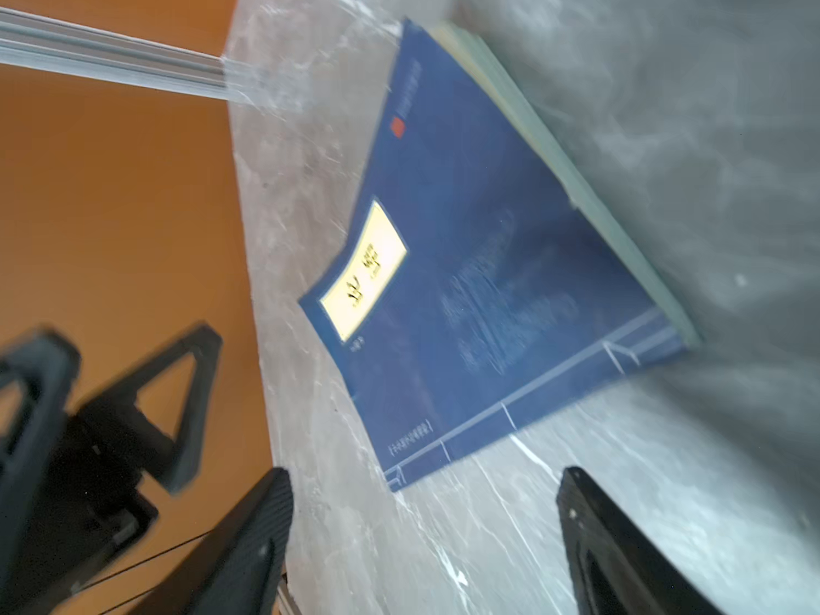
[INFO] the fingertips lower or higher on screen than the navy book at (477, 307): lower
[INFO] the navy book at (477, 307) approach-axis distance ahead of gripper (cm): 6.1
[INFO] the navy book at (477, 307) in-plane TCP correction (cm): 2.3 to the right, then 1.3 up
